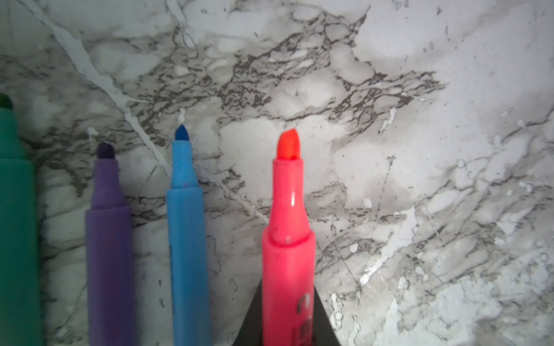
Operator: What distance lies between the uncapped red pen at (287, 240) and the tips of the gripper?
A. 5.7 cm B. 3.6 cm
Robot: A
